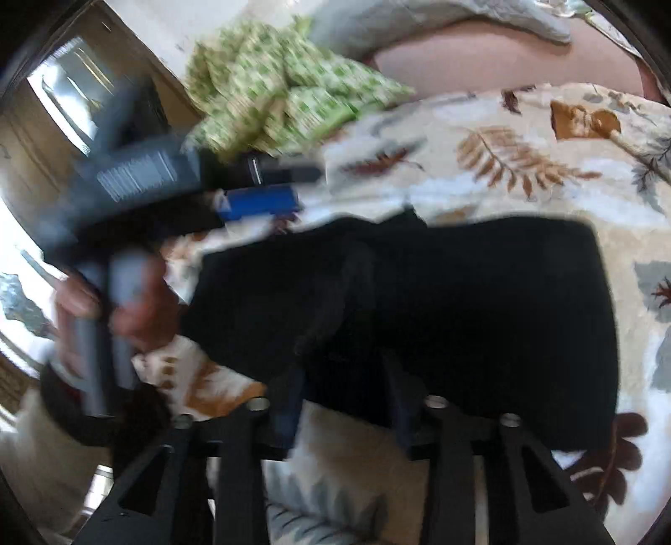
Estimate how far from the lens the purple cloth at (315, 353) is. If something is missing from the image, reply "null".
null
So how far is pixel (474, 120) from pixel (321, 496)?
431 millimeters.
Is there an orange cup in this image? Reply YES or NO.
NO.
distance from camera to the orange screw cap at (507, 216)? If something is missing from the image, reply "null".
null
